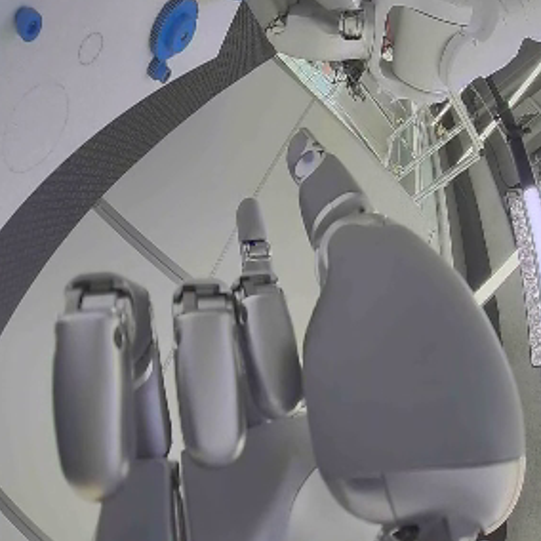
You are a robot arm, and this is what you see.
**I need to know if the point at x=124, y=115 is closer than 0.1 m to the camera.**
No

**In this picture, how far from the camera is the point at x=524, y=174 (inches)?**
About 17.7 in

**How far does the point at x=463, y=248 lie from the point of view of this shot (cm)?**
About 225.4 cm

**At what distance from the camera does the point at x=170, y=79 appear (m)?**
About 0.310 m

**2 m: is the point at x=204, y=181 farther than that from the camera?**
No

